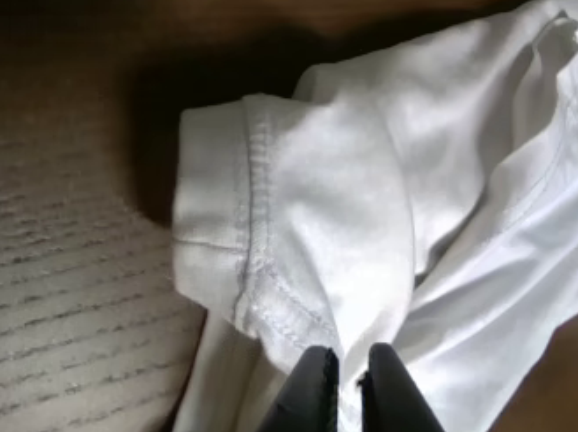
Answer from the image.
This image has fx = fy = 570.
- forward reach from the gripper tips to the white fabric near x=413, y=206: 7.9 cm
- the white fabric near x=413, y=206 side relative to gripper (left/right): Right
